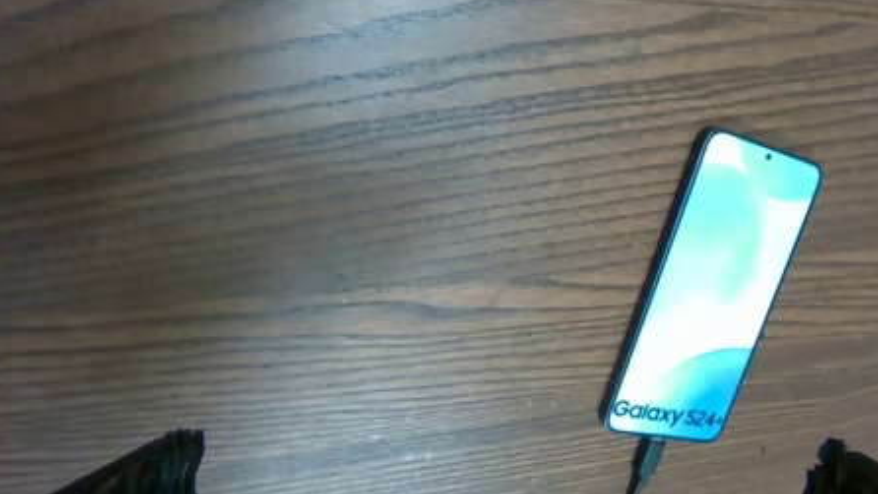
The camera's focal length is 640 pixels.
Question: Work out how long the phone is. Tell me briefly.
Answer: Best guess, 155 millimetres.

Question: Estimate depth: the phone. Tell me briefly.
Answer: That's 308 millimetres.

